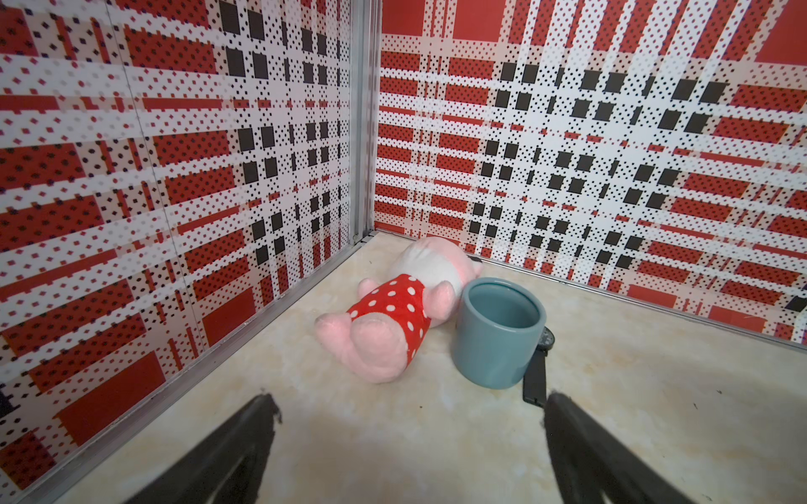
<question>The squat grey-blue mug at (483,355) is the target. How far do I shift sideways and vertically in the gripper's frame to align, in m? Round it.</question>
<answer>Shift 0.07m right and 0.11m down.</answer>
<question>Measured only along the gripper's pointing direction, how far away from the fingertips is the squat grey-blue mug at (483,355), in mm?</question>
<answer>Roughly 124mm.</answer>
